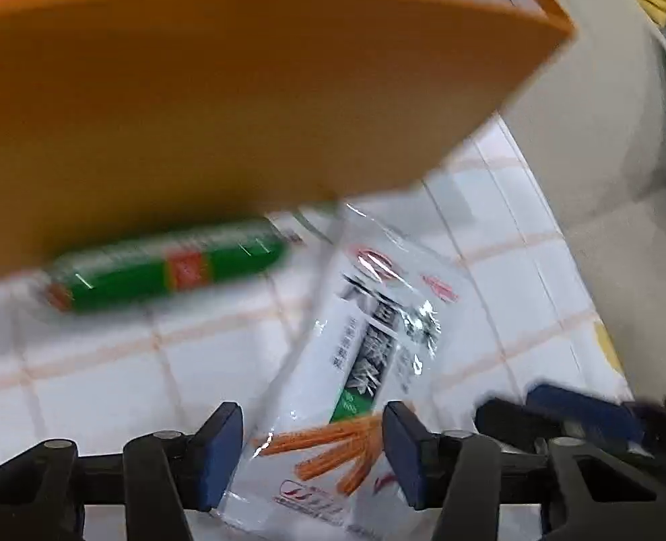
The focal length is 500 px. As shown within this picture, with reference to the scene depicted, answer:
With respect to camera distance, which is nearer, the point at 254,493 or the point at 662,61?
the point at 254,493

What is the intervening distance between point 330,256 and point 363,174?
36 mm

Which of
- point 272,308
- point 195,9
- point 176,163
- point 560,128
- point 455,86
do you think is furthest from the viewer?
point 560,128

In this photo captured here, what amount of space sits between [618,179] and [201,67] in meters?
0.375

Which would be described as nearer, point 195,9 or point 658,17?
point 195,9

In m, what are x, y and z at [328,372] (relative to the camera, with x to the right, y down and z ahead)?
(-0.001, 0.037, 0.181)

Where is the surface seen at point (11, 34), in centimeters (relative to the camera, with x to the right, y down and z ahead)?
(-5.4, -4.2, 6.6)

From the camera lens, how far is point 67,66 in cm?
8.0

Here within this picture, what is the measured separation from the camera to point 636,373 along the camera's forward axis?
28.4cm

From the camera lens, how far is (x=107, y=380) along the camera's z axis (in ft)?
0.497

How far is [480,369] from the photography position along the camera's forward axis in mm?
214

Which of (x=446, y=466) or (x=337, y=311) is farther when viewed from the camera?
(x=337, y=311)

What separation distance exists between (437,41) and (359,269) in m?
0.106

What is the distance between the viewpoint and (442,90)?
0.503 ft

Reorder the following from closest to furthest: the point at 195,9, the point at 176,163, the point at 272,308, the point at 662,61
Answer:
the point at 195,9
the point at 176,163
the point at 272,308
the point at 662,61

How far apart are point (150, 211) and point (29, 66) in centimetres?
7.7

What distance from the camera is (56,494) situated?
0.070 m

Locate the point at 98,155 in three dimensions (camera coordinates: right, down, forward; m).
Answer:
(-0.057, -0.029, 0.111)

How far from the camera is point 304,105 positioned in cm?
13.2

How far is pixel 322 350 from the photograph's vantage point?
184 millimetres

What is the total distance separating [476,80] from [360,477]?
14.3 cm

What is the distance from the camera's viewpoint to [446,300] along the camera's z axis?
0.221m
